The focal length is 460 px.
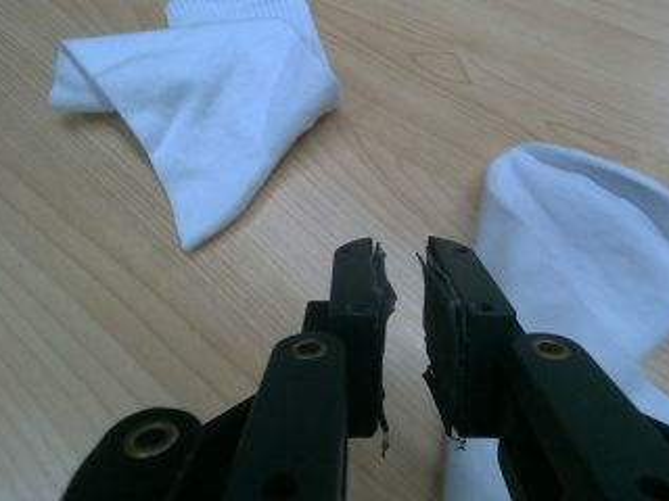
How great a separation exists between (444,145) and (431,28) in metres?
0.068

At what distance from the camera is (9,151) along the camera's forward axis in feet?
0.733

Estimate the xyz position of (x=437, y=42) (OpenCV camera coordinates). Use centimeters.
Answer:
(4.8, -9.7, 20.8)

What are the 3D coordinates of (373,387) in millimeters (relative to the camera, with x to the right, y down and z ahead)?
(7, 23, 78)

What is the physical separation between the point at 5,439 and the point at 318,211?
13.7cm

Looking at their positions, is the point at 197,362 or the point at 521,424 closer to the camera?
the point at 521,424

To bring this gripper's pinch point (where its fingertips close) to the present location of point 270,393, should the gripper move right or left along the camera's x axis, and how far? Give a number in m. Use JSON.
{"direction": "left", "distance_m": 0.024}

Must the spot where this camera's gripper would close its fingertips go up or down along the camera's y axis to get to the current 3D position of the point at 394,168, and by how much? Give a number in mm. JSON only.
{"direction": "up", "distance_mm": 40}

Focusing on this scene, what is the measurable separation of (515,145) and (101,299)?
0.174 meters

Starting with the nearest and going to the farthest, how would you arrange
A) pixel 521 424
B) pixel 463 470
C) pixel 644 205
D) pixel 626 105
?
pixel 521 424
pixel 463 470
pixel 644 205
pixel 626 105

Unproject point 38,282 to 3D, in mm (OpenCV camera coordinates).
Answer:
(-119, 13, 190)

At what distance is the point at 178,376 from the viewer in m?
0.163

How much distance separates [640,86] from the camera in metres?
0.180

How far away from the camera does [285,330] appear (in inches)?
6.43

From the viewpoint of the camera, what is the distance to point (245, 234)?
0.182 m

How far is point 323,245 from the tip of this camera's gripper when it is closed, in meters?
0.066

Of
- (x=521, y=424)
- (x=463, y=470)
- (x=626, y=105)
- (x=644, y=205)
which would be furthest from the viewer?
(x=626, y=105)

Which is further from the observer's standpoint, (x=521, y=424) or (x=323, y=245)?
(x=323, y=245)

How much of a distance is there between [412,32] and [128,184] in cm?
14.8

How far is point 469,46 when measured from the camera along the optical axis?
0.204 m

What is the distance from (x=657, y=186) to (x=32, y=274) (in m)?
0.245

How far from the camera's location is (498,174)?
0.562 ft

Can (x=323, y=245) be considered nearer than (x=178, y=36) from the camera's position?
Yes

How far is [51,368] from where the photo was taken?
0.173 m

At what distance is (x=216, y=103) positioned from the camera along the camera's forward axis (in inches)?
7.57

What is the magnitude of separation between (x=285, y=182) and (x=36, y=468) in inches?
5.26

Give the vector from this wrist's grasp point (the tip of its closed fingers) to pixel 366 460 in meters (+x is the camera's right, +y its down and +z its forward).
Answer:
(-0.005, 0.059, 0.030)
